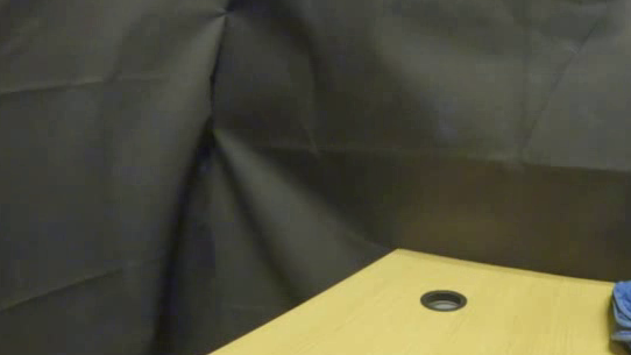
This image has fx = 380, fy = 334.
**Question:** distance camera the spot at [505, 296]
[cm]
**Answer:** 40.6

**Question:** Depth check: is the spot at [215, 253] in front of the spot at [332, 343] from the camera's point of view?
**Answer:** no

**Question:** Between the spot at [510, 340] and the spot at [242, 128], which is further from where the shot was taken?
**Answer:** spot at [242, 128]

**Question:** Compute the depth of the spot at [304, 262] in camera coordinates. [cm]
**Answer:** 69.7

**Question:** How far does the camera sit from the spot at [459, 341], in cm?
**Answer:** 32.2

**Question:** What is the Euclidean distance between the spot at [505, 296] and the spot at [459, 341], in cm?
**Answer:** 13.2

